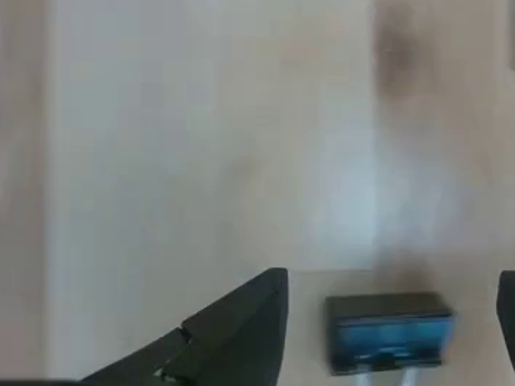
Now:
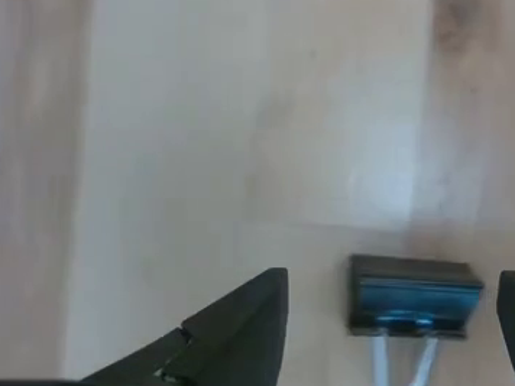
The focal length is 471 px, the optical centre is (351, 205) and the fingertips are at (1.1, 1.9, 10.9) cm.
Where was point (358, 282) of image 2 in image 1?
[335, 323]
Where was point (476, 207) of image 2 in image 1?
[437, 238]
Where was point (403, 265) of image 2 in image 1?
[376, 302]
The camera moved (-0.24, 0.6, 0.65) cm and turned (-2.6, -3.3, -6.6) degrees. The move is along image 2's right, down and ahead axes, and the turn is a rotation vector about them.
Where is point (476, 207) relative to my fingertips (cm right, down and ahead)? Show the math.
In image 1: (437, 238)
Lens distortion: small
Without the rotation = (437, 238) rotated by (2.6, 3.3, 6.6) degrees = (462, 228)
Disparity in y = 228 - 207 = 21 px
Pixels from centre = 228 - 205 = 23 px
Depth = (focal length · move down - pixels from centre · move ahead) / disparity = (471 · 0.6 - 23 · 0.65) / 21 = (282.6 - 14.95) / 21 = 267.65 / 21 = 12.7 cm
Right of the camera = (x - centre x) · depth / focal length = (476 - 351) · 12.7 / 471 = 3.4 cm
Down from the camera = (y - centre y) · depth / focal length = (207 - 205) · 12.7 / 471 = 0.1 cm
From the fingertips = (right, down, depth) - fingertips = (3.4, 0.1, 12.7) - (1.1, 1.9, 10.9) = (2.3, -1.8, 1.8) cm
Would closing now pinch that exact spot? no
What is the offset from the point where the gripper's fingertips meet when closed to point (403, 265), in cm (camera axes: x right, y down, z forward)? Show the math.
In image 1: (376, 302)
Lens distortion: small
Without the rotation = (376, 302) rotated by (2.6, 3.3, 6.6) degrees = (393, 284)
Disparity in y = 284 - 265 = 19 px
Pixels from centre = 284 - 205 = 79 px
Depth = (focal length · move down - pixels from centre · move ahead) / disparity = (471 · 0.6 - 79 · 0.65) / 19 = (282.6 - 51.35) / 19 = 231.25 / 19 = 12.2 cm
Right of the camera = (x - centre x) · depth / focal length = (403 - 351) · 12.2 / 471 = 1.3 cm
Down from the camera = (y - centre y) · depth / focal length = (265 - 205) · 12.2 / 471 = 1.6 cm
From the fingertips = (right, down, depth) - fingertips = (1.3, 1.6, 12.2) - (1.1, 1.9, 10.9) = (0.2, -0.3, 1.3) cm
Would closing now pinch that exact spot? maybe
